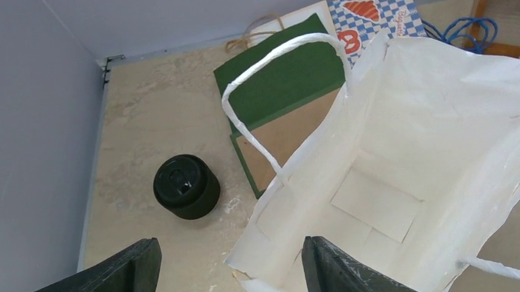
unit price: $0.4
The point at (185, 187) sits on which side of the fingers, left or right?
left

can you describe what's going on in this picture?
it's a view down onto a tan surface next to a grey panel, with an open white bag-like holder with a looped handle on the right. a round black object sits to its left, and behind it are a dark green flat piece, something with a blue and white pattern and a blue cord. two dark gripper tips poke in at the bottom.

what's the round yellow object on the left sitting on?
it's black, and it's on a tan surface

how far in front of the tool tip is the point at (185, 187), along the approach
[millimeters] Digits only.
237

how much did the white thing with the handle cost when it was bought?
i can't tell what it cost from a photo.

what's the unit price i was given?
the unit price is $0.4.

